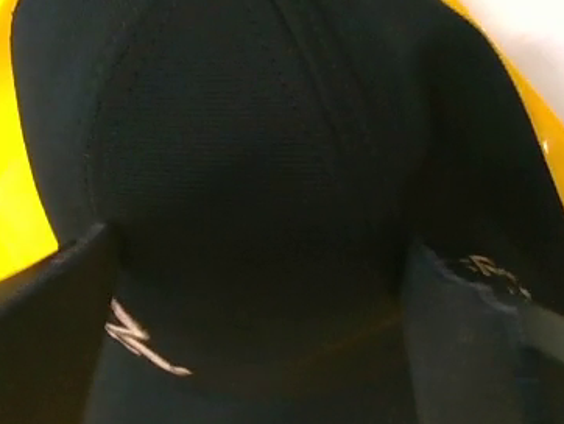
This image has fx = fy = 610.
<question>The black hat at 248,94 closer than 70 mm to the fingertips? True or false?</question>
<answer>True</answer>
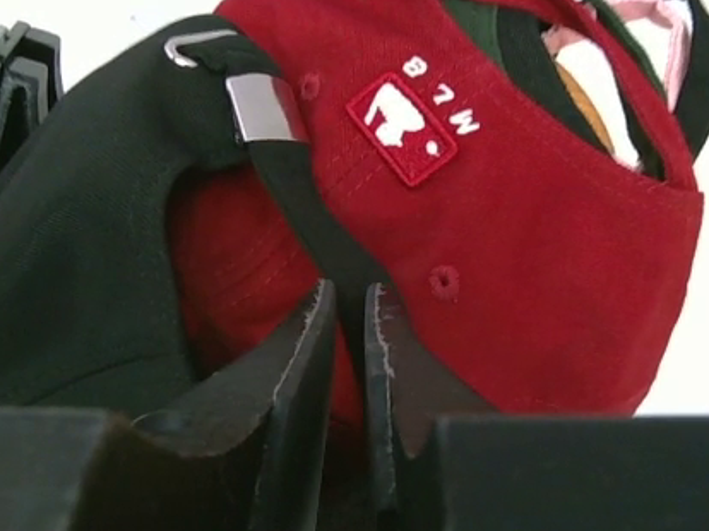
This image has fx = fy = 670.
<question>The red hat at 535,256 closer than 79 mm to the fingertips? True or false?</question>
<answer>True</answer>
